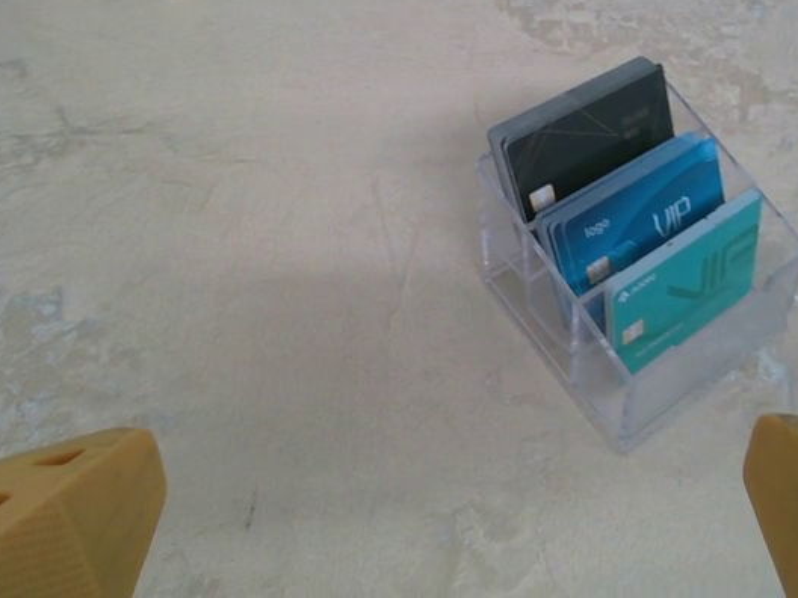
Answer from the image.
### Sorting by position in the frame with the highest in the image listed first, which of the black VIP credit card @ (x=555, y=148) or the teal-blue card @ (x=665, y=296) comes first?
The black VIP credit card

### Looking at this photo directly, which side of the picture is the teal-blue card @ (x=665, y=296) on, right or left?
Right

